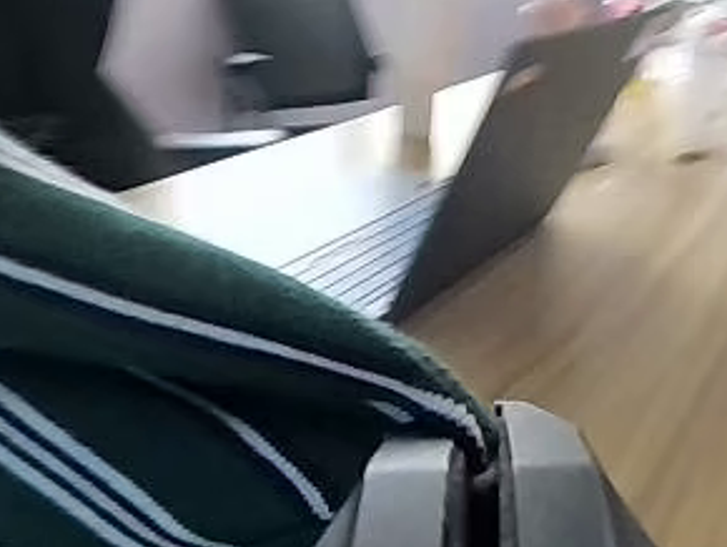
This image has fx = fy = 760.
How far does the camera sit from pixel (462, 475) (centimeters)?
7.9 centimeters
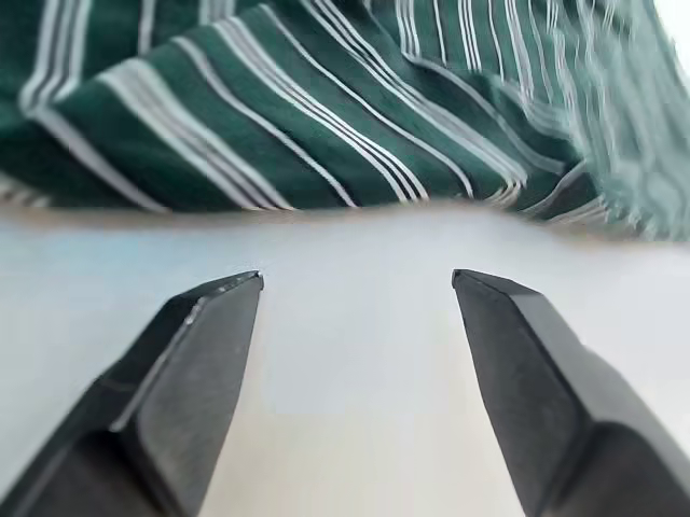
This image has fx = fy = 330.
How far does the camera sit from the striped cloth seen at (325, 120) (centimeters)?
12.0 centimeters
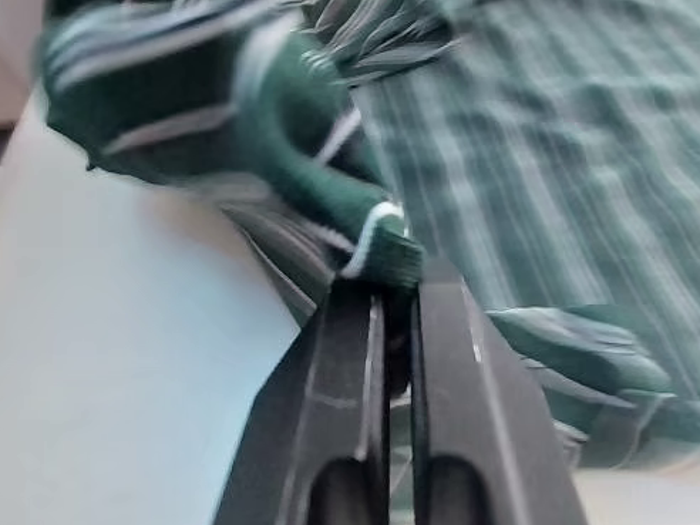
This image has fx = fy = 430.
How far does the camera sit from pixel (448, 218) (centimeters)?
20.0 centimeters
